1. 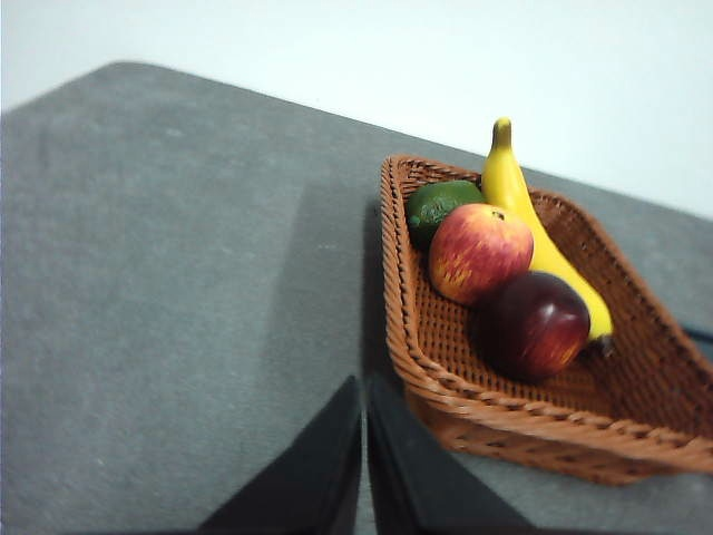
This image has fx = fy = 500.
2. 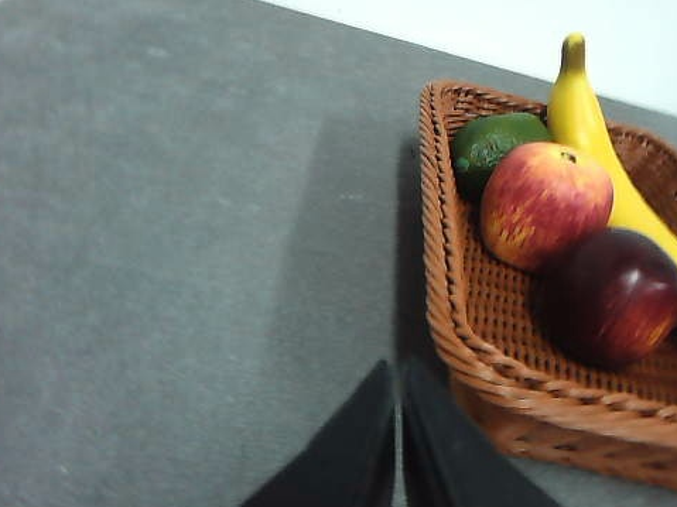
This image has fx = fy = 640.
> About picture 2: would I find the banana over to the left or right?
right
